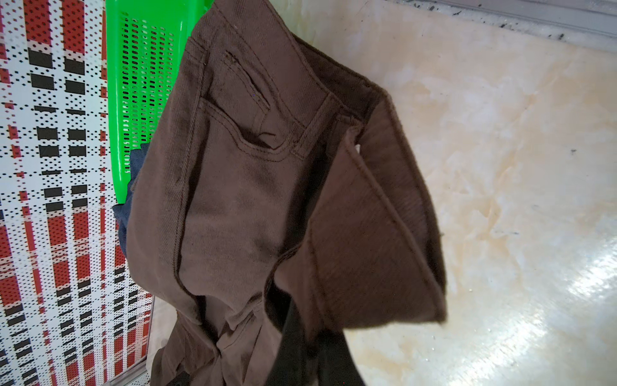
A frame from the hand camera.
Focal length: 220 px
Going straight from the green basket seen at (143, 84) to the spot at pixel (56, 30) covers 11.0 centimetres.
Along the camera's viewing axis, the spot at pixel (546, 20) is 14.6 centimetres out.
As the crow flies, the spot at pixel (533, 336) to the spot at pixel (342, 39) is 28.5 centimetres.
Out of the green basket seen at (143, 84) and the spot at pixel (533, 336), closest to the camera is the spot at pixel (533, 336).
